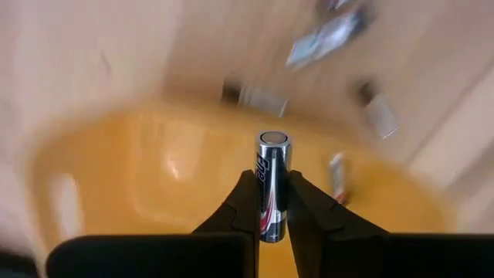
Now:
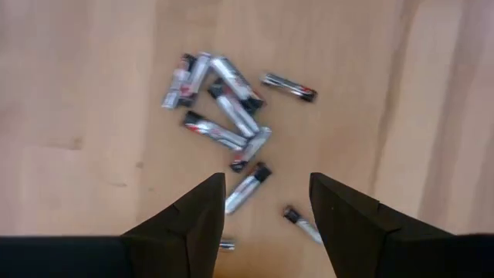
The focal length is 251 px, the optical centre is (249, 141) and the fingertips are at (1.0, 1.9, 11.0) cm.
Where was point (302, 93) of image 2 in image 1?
out of view
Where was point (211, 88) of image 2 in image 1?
out of view
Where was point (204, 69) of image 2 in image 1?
out of view
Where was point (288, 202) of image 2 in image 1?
[363, 79]
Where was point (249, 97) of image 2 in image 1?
out of view
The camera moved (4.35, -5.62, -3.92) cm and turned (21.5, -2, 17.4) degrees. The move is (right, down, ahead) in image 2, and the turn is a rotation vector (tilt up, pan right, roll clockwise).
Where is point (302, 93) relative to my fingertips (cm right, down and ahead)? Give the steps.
Match in image 1: out of view, so can't triangulate
Depth ≈ 18.8 cm
Right of the camera = (x - centre x) · depth / focal length = (302 - 249) · 18.8 / 251 = 4.0 cm
Down from the camera = (y - centre y) · depth / focal length = (93 - 141) · 18.8 / 251 = -3.6 cm
From the fingertips = (right, down, depth) - fingertips = (4.0, -3.6, 18.8) - (1.0, 1.9, 11.0) = (3.0, -5.5, 7.8) cm
Would closing now pinch that exact spot? no
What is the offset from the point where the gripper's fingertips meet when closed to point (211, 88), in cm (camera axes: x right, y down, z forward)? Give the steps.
Match in image 1: out of view, so can't triangulate
Depth ≈ 18.4 cm
Right of the camera = (x - centre x) · depth / focal length = (211 - 249) · 18.4 / 251 = -2.8 cm
Down from the camera = (y - centre y) · depth / focal length = (88 - 141) · 18.4 / 251 = -3.9 cm
From the fingertips = (right, down, depth) - fingertips = (-2.8, -3.9, 18.4) - (1.0, 1.9, 11.0) = (-3.8, -5.8, 7.4) cm
Would closing now pinch that exact spot? no
